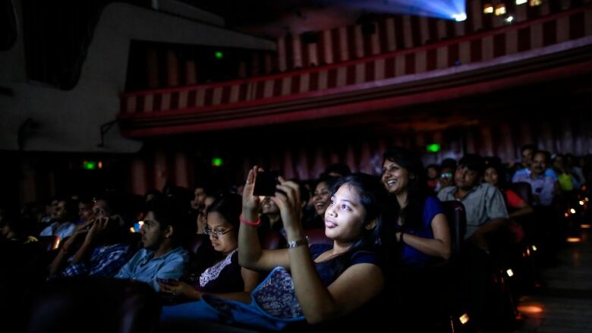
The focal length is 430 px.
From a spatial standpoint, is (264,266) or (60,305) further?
(264,266)

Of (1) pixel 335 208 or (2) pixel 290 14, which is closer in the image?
(1) pixel 335 208

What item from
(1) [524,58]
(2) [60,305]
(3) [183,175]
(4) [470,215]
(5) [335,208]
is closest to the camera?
(2) [60,305]

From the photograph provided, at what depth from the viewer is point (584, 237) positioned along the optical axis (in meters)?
5.32

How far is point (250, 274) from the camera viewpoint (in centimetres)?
164

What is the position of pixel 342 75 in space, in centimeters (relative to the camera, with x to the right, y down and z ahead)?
(82, -159, 743)

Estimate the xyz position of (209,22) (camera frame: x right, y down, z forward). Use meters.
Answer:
(-2.13, -3.57, 10.53)

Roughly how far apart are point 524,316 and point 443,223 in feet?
3.90

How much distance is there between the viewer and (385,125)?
8.59 meters

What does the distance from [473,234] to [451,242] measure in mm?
653

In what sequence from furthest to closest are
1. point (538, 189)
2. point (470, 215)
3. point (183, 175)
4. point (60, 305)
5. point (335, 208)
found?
point (183, 175) > point (538, 189) > point (470, 215) > point (335, 208) > point (60, 305)

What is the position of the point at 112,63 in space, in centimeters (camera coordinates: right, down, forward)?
(-367, -207, 851)

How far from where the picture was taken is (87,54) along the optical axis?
8.05 m

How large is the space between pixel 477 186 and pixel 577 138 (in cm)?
759

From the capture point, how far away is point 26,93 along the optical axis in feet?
23.3

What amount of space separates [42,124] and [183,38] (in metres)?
3.52

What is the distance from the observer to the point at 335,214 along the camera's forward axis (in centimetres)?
134

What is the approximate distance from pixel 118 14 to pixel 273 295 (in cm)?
868

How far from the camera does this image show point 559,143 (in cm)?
916

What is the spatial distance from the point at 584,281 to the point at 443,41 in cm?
433

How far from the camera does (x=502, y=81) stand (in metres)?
5.98

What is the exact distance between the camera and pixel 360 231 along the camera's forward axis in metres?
1.33

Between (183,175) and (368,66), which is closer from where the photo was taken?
(368,66)
